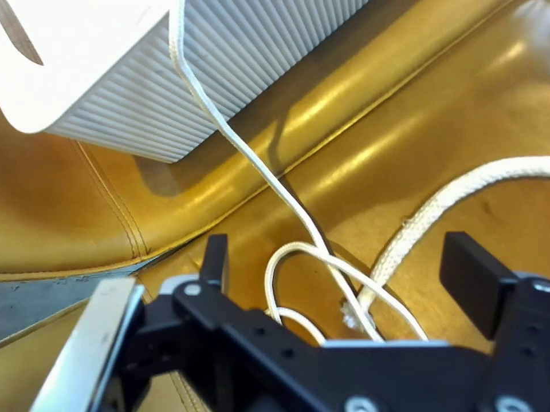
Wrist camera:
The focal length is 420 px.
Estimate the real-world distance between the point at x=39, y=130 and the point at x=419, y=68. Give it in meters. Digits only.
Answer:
0.277
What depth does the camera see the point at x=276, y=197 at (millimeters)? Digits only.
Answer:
361
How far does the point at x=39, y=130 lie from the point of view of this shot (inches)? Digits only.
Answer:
9.5
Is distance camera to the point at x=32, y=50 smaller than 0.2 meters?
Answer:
No
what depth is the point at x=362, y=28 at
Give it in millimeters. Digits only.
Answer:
347
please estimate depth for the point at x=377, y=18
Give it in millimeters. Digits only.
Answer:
344
